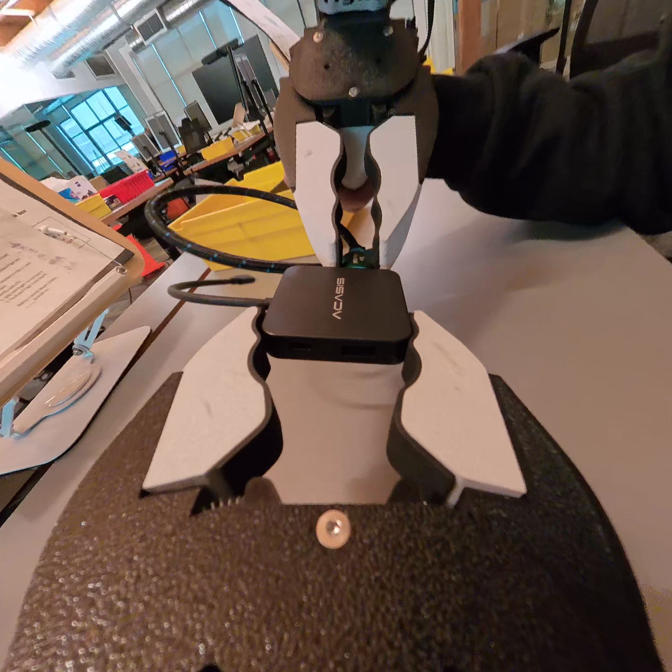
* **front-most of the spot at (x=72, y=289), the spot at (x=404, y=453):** the spot at (x=404, y=453)
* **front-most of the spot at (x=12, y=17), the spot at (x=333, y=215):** the spot at (x=333, y=215)
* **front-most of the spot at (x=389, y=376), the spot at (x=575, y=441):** the spot at (x=575, y=441)
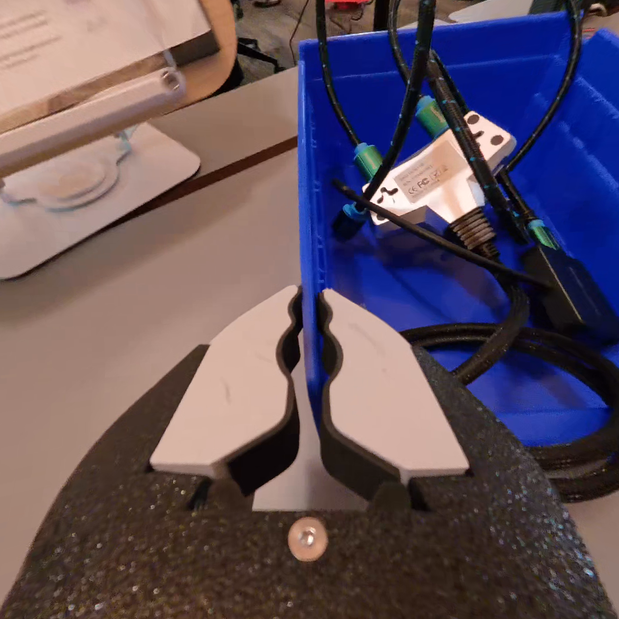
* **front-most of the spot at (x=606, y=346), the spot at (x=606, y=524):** the spot at (x=606, y=524)
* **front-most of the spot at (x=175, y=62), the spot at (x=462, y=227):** the spot at (x=462, y=227)
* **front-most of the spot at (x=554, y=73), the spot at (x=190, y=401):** the spot at (x=190, y=401)
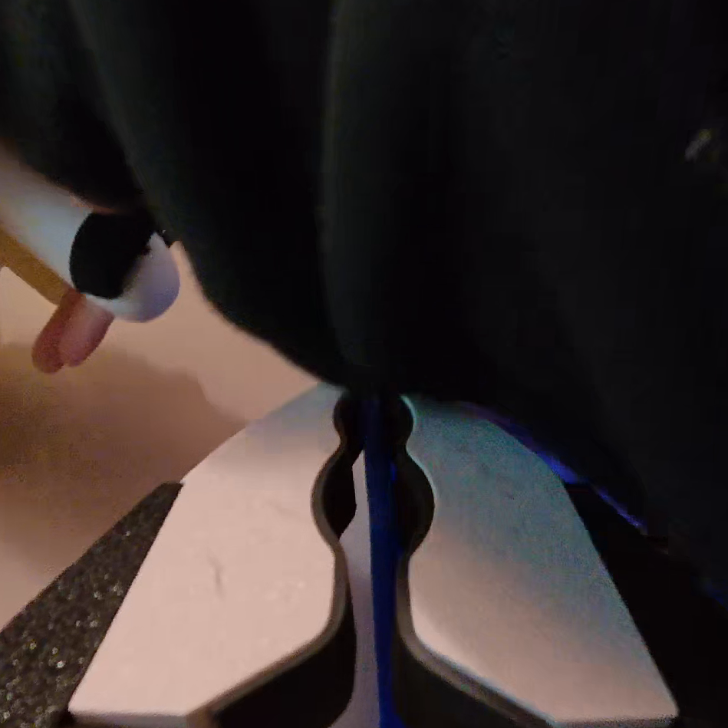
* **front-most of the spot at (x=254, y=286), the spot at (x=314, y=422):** the spot at (x=254, y=286)
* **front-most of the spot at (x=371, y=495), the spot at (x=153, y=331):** the spot at (x=371, y=495)
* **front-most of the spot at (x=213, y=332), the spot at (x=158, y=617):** the spot at (x=158, y=617)
